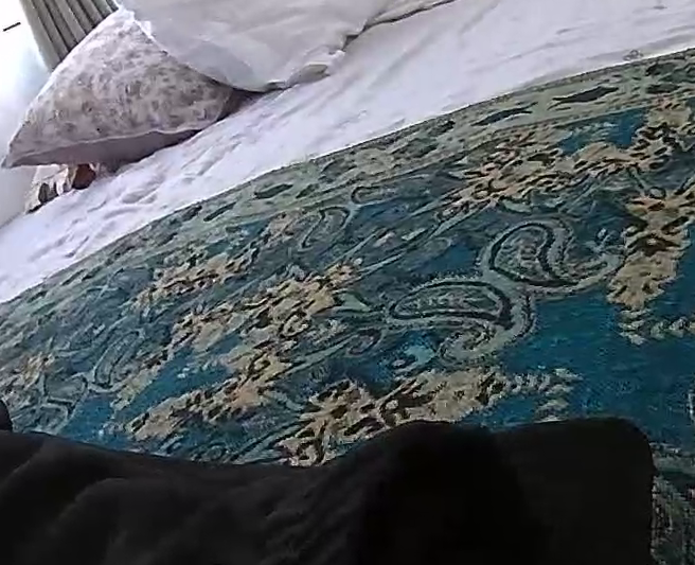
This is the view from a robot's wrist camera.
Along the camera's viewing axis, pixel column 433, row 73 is 0.677 m out.
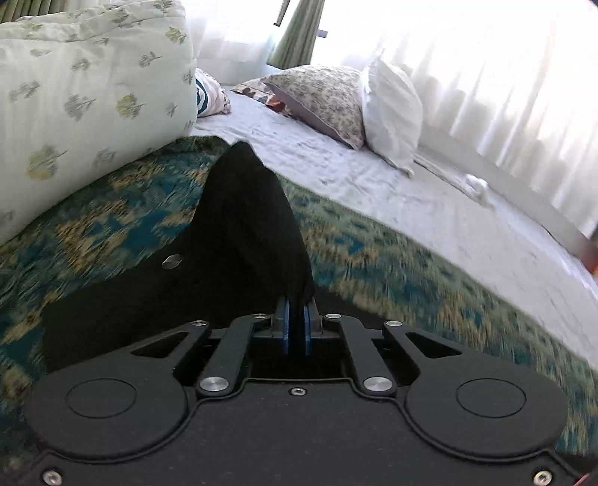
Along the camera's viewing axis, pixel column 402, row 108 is 0.797 m out.
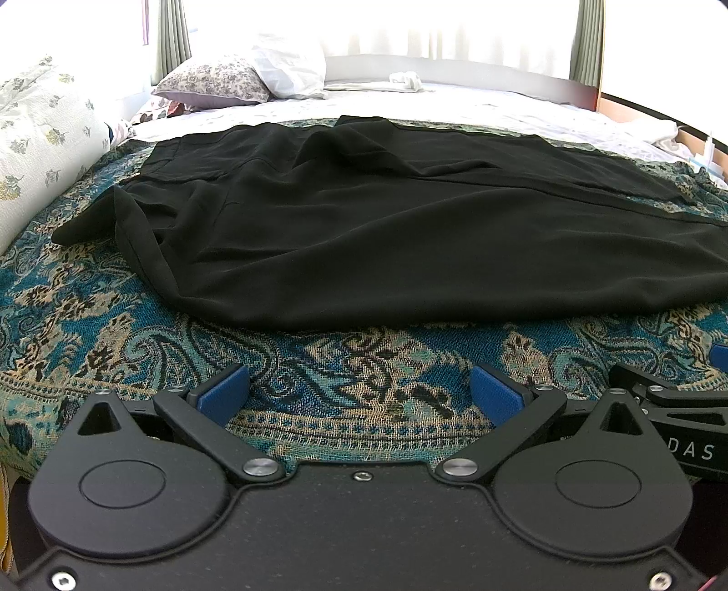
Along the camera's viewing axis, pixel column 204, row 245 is 0.223 m out.
